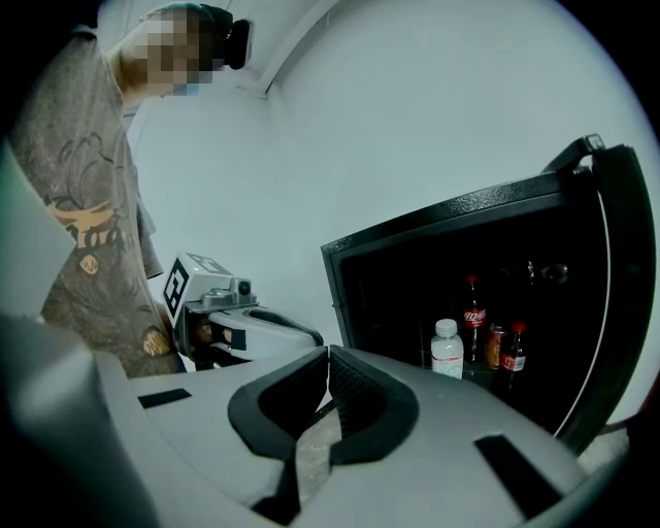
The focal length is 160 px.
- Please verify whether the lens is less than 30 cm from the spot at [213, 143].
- no
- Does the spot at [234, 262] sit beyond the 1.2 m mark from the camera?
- no
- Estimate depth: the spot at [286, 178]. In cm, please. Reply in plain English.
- Along the camera's viewing axis, the spot at [286, 178] is 96 cm out.
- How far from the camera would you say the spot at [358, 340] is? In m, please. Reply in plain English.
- The spot at [358, 340] is at a depth of 0.27 m.
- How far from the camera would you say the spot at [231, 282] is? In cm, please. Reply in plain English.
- The distance between the lens and the spot at [231, 282] is 18 cm.
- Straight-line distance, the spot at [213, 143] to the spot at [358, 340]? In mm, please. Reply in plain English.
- The real-world distance between the spot at [213, 143] and the spot at [358, 340] is approximately 1329 mm.
